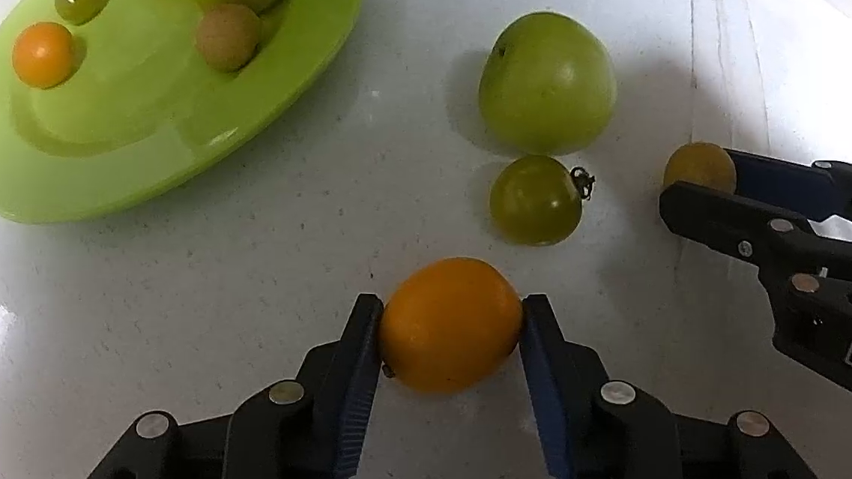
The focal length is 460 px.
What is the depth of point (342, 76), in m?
0.178
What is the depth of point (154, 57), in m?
0.168
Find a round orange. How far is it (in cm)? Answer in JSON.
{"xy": [454, 321], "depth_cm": 10.1}
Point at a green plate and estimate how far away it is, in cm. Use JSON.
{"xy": [142, 115], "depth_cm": 15.1}
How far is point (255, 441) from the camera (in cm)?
6.1
